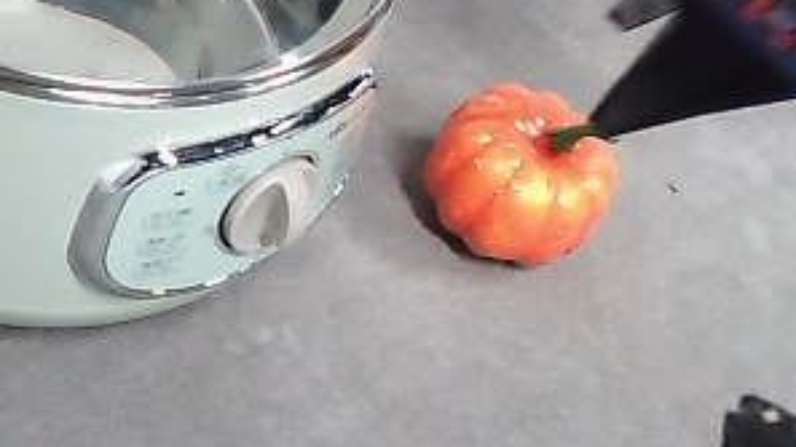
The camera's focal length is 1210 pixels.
[request] Not the length, the width: how wide is the pumpkin @ (x=518, y=167)? A rough figure will do.
[reply] 78 mm
[request] Give the 3D distance separating the round knob @ (x=274, y=207) and the pumpkin @ (x=518, y=167). A rough figure will do.
[reply] 148 mm
[request] Which of the round knob @ (x=274, y=207) and the pumpkin @ (x=518, y=167) is the camera farther from?
[reply] the pumpkin
